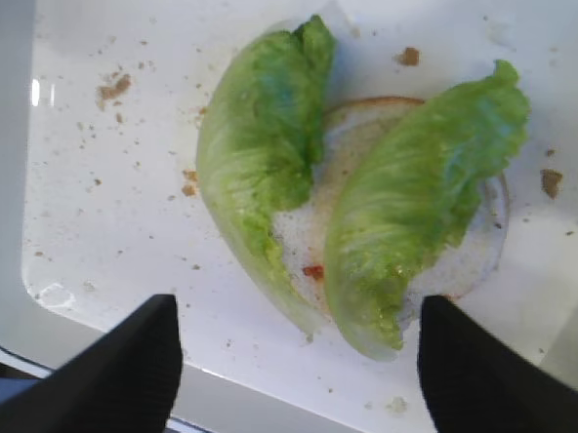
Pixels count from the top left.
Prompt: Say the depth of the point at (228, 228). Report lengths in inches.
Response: 6.9 in.

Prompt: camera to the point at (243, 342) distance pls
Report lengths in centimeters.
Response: That's 22.5 cm.

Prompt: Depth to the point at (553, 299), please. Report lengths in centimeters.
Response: Around 18.4 cm.

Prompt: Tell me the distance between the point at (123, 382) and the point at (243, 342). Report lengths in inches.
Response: Roughly 5.5 in.

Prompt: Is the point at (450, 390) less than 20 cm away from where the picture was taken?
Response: yes

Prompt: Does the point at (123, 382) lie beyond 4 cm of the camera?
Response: yes

